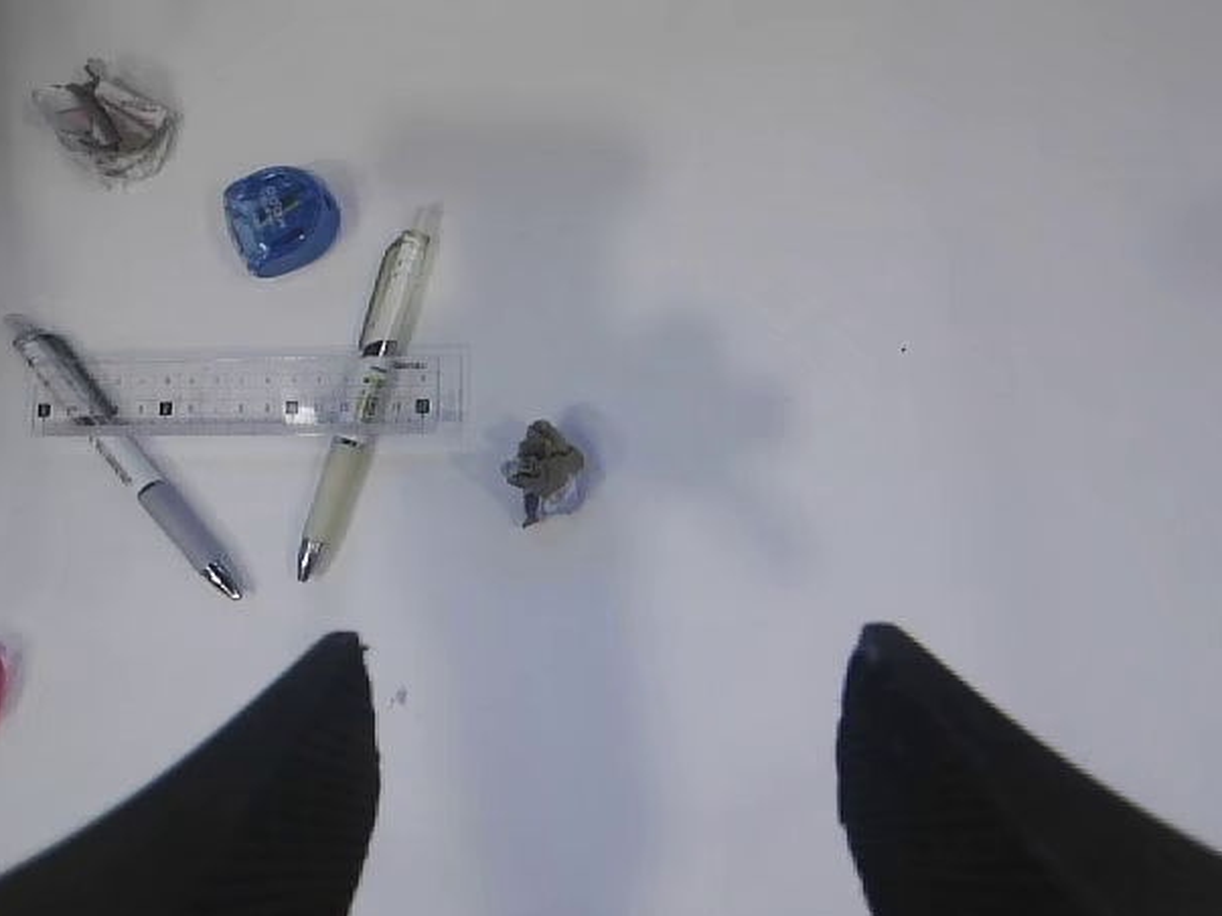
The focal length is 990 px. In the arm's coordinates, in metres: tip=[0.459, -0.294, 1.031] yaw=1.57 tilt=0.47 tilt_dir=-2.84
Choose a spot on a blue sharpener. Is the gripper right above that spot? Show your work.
Blue sharpener: pixel (284, 213)
Spot straight below the gripper: (687, 532)
Offset right in the picture ≈ -0.152 m
Offset up in the picture ≈ 0.120 m
Picture right, in the arm's axes = (cos(yaw), sin(yaw)) = (cos(1.57), sin(1.57)) = (0.001, 1.000)
Picture up, in the arm's axes = (-sin(yaw), cos(yaw)) = (-1.000, 0.001)
Move = offset right × picture right + offset up × picture up = -0.152 × (0.001, 1.000) + 0.120 × (-1.000, 0.001) = (-0.120, -0.152) m
Goal = tip + move = (0.459, -0.294) + (-0.120, -0.152) = (0.339, -0.446) m
Length of the move = √((-0.120)² + (-0.152)²) = 0.194 m
Lined up (within 0.02 m)? 0.194 ≥ 0.02, so no
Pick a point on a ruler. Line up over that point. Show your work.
Ruler: pixel (252, 394)
Spot straight below the gripper: (687, 532)
Offset right in the picture ≈ -0.165 m
Offset up in the picture ≈ 0.052 m
Picture right, in the arm's axes = (cos(yaw), sin(yaw)) = (cos(1.57), sin(1.57)) = (0.001, 1.000)
Picture up, in the arm's axes = (-sin(yaw), cos(yaw)) = (-1.000, 0.001)
Move = offset right × picture right + offset up × picture up = -0.165 × (0.001, 1.000) + 0.052 × (-1.000, 0.001) = (-0.052, -0.165) m
Goal = tip + move = (0.459, -0.294) + (-0.052, -0.165) = (0.407, -0.459) m
Length of the move = √((-0.052)² + (-0.165)²) = 0.173 m
Lined up already (within 0.02 m)? 0.173 ≥ 0.02, so no
